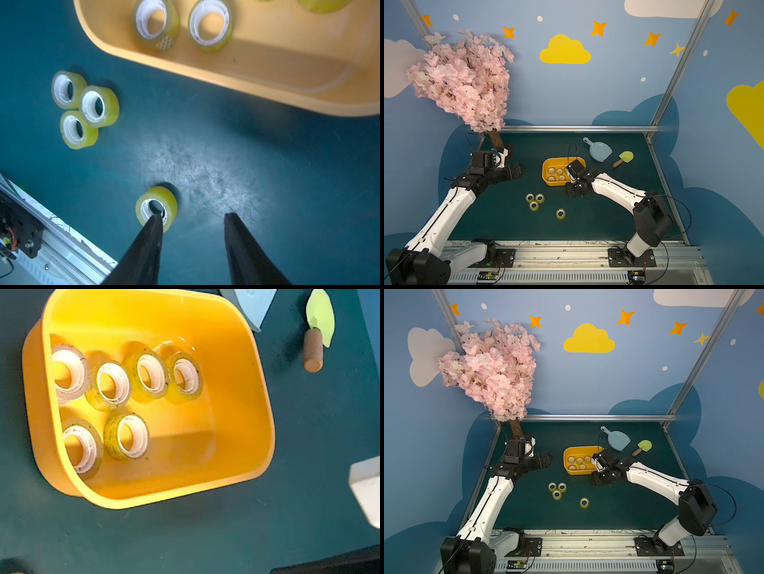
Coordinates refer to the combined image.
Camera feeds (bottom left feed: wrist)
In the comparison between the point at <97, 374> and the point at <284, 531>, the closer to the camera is the point at <97, 374>.
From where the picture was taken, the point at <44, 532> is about 11.9 inches away.
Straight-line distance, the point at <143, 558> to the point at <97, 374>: 6.2 inches.
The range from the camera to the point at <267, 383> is 21.7 inches.
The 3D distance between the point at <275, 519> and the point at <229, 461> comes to 4.8 inches.
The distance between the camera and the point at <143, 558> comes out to 14.6 inches.
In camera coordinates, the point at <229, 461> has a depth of 16.8 inches.
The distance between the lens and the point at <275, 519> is 20.4 inches.
